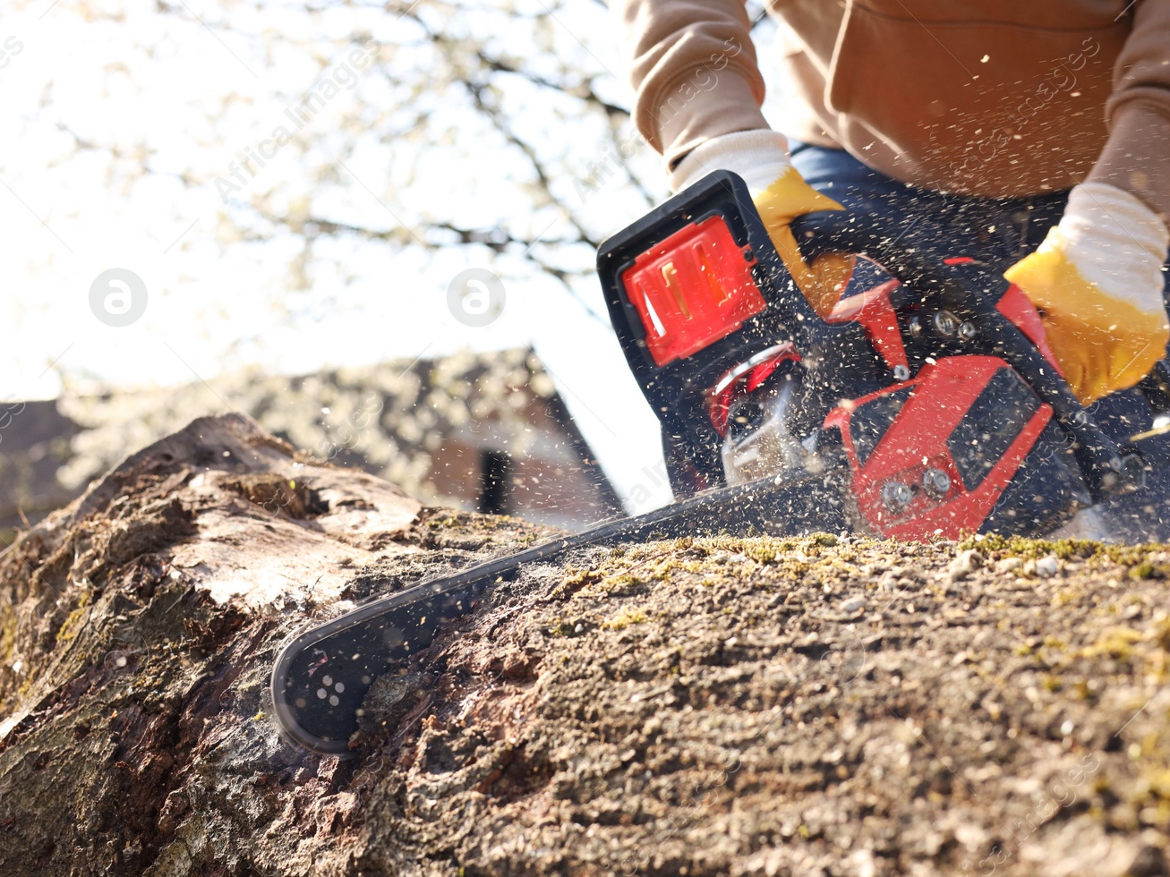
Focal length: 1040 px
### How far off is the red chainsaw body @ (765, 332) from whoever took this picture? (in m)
The depth is 0.648 m.

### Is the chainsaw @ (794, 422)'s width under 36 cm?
Yes.

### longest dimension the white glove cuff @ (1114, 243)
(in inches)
4.0 in, roughly.

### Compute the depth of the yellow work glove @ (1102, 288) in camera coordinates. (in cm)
71.6 cm or so.

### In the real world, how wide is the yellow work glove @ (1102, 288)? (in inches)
Looks like 4.3 in.

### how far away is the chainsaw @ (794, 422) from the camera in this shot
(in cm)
The depth is 63.3 cm.

